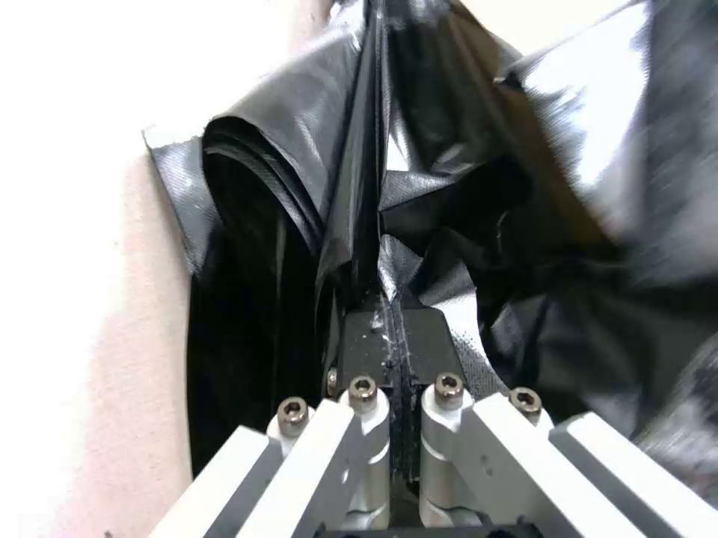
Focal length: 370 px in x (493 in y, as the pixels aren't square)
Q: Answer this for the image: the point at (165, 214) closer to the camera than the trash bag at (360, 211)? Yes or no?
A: no
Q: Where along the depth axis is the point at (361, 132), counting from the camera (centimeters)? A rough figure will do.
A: 12 centimeters
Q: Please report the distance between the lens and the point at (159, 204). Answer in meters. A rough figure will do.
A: 0.19 meters
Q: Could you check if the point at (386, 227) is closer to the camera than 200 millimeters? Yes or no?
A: yes
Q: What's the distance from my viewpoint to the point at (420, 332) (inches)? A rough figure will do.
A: 4 inches
